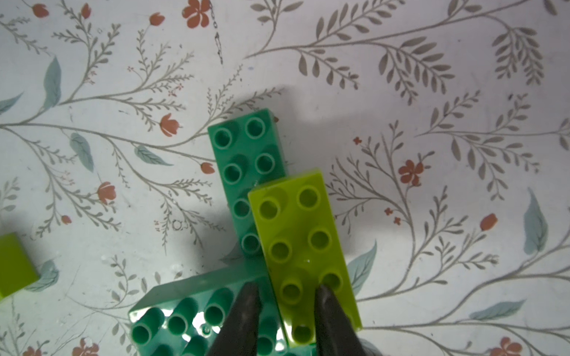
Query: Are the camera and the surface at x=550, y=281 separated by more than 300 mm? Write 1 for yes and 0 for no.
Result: 0
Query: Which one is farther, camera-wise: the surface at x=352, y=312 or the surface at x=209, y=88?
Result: Farther: the surface at x=209, y=88
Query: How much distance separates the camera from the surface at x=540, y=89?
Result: Somewhere near 124 mm.
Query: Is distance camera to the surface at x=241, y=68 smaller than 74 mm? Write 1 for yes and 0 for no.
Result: 0
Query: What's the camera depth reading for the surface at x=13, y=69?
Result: About 144 mm from the camera.
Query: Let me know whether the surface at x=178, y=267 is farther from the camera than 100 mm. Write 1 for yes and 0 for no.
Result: 1
